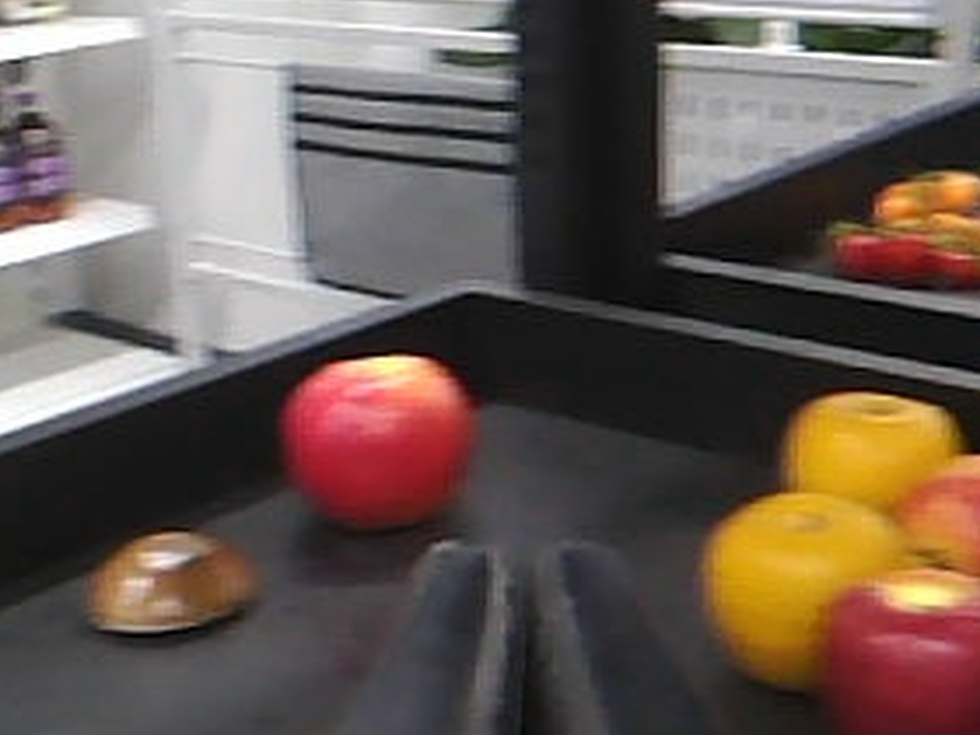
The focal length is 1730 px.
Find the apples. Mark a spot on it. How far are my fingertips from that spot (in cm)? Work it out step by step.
Where the fingertips would meet: at (516, 676), depth: about 12.0 cm
Apples: at (383, 435), depth: about 85.9 cm
Forward = object depth - fingertip depth = 85.9 - 12.0 = 73.9 cm
Right of the fingertips: about -6.5 cm
Down from the fingertips: about 6.5 cm
Total distance = sqrt(forward^2 + right^2 + down^2) = sqrt(73.9^2 + (-6.5)^2 + 6.5^2) = 74.5 cm
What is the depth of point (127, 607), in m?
0.791
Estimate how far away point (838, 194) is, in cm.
139.0
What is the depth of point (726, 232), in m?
1.280
